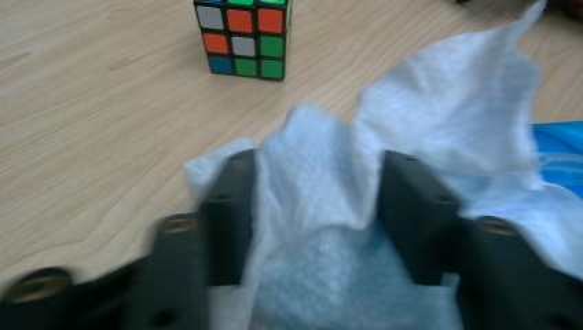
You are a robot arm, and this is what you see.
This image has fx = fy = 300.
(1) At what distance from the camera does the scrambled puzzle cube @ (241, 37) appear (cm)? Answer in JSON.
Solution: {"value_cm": 19.2}
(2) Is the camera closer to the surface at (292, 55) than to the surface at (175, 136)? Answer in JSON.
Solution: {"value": false}
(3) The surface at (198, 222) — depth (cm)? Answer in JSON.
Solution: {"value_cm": 7.0}
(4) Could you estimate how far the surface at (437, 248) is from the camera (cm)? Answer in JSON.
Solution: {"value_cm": 7.6}
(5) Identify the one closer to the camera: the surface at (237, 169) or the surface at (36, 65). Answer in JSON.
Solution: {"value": "surface at (237, 169)"}
